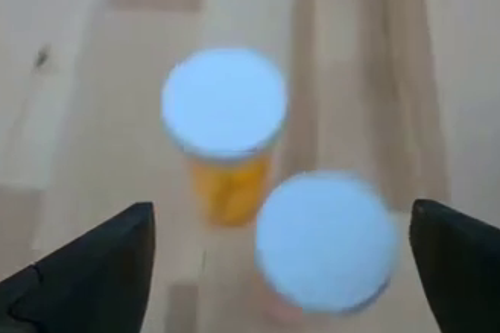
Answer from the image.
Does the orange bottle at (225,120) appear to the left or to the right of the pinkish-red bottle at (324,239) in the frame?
left
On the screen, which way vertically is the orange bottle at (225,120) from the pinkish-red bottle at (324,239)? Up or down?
up
